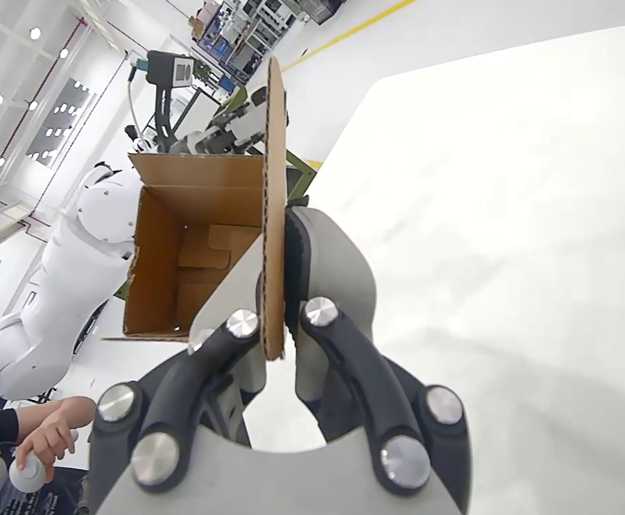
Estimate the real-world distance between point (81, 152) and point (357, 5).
Approx. 203.1 in
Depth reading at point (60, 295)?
Approx. 16.5 in
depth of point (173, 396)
Approx. 2.6 in
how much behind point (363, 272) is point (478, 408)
Approx. 6.1 in
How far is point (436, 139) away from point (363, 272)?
Approx. 14.9 in
